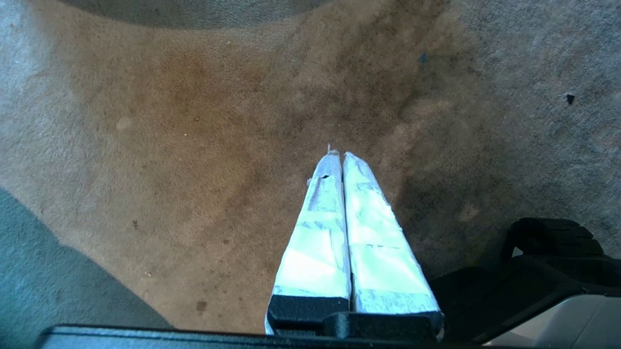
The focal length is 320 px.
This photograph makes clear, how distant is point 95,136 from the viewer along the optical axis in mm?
503

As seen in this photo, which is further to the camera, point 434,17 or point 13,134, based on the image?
point 13,134

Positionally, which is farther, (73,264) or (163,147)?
(73,264)

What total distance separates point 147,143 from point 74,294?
319mm

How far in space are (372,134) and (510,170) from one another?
22.7 cm

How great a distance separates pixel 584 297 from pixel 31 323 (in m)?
0.830

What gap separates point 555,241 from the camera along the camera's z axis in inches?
16.01

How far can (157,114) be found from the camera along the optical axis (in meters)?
0.492

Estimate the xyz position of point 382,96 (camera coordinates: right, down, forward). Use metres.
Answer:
(0.108, -0.127, 0.475)

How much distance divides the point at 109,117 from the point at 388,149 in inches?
17.51

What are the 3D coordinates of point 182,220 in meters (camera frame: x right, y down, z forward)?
(-0.217, 0.068, 0.527)

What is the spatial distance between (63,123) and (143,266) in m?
0.269

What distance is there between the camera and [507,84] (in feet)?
1.526

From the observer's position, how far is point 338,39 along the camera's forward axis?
460 mm

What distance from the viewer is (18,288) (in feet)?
1.851

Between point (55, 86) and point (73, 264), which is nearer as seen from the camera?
point (55, 86)

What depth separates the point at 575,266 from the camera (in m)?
0.314

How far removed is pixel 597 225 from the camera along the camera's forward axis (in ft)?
1.660

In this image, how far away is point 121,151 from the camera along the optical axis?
0.507m

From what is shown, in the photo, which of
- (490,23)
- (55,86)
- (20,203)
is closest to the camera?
(490,23)

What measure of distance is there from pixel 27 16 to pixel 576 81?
826 millimetres

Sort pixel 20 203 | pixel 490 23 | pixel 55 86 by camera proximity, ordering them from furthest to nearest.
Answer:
pixel 20 203 > pixel 55 86 > pixel 490 23

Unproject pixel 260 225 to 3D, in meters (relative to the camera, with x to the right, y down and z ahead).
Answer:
(-0.084, 0.076, 0.525)
